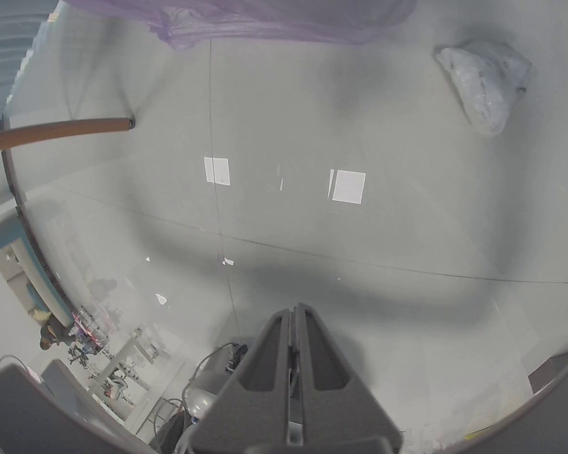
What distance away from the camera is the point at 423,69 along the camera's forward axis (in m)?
0.172

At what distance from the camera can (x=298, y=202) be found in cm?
31.9

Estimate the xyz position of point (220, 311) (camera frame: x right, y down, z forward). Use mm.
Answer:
(-183, 246, 559)

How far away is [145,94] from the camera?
306mm

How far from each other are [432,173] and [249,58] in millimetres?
307

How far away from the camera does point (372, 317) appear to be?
1.288 ft

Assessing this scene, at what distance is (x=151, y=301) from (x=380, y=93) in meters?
0.956

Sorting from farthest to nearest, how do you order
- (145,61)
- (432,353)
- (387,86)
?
(432,353) > (145,61) > (387,86)

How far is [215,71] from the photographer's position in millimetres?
253

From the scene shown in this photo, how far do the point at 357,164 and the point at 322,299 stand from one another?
278 millimetres

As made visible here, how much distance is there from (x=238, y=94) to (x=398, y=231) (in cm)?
32.2

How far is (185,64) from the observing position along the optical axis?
0.258 meters

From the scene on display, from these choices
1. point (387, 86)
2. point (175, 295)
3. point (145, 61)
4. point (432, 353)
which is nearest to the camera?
point (387, 86)

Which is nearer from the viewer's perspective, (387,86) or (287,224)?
(387,86)

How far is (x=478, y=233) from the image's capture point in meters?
0.242

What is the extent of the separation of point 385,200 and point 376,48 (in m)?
0.208

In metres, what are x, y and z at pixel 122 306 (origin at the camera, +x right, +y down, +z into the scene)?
(-0.918, 0.469, 0.958)

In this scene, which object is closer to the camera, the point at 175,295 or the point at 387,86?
the point at 387,86

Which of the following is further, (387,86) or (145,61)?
(145,61)

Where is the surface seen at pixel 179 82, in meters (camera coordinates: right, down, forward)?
(-0.184, -0.241, 0.277)

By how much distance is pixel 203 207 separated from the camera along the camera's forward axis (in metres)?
0.387

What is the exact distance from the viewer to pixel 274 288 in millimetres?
433

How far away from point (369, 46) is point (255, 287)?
1.581 ft
